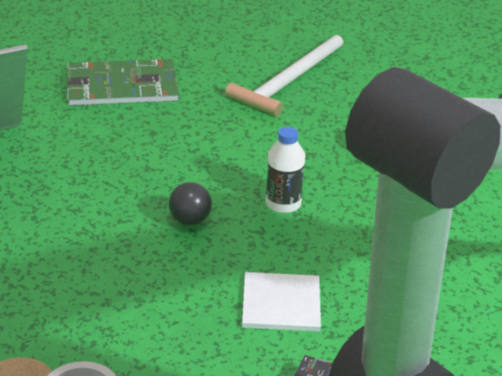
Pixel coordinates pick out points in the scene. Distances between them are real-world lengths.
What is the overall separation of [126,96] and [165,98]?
0.234 feet

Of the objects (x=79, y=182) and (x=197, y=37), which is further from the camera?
(x=197, y=37)

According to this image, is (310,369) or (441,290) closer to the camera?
(310,369)

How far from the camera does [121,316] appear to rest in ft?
4.777

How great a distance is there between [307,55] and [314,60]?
16mm

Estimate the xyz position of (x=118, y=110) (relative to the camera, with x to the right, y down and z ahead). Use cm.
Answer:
(-23.9, -14.0, 189.4)

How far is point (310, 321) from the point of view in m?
1.450

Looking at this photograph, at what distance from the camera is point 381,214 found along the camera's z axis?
1018 mm

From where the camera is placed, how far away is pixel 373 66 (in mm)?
2061

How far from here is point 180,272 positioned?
1.538m

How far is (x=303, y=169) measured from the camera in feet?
5.373

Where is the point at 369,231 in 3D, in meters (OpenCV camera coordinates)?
(0.184, 0.067, 1.633)

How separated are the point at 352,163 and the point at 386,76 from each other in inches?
31.92

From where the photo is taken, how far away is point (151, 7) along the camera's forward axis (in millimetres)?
2232

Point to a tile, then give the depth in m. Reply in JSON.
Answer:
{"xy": [281, 301], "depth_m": 1.481}

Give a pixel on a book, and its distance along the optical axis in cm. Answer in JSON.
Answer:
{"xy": [121, 82], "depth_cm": 194.7}

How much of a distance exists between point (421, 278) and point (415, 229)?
0.066 metres

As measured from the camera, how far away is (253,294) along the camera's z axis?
4.889 ft

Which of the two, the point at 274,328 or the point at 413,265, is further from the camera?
the point at 274,328
